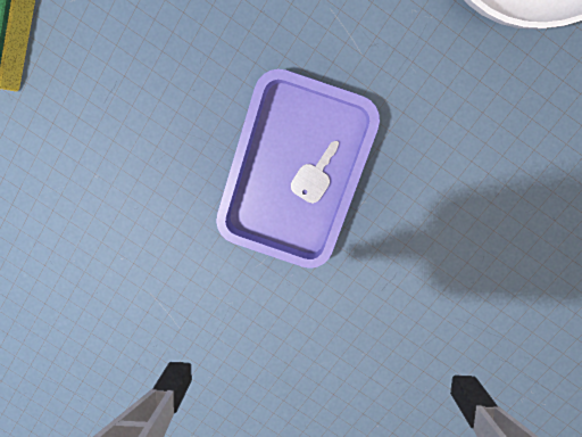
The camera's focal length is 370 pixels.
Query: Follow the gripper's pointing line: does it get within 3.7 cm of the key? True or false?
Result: False
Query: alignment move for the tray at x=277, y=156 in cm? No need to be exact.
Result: 3 cm to the left; 8 cm up
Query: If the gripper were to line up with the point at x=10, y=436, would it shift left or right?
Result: Left
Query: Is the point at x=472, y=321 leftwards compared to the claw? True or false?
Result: False
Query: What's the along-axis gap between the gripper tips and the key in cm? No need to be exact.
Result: 14 cm
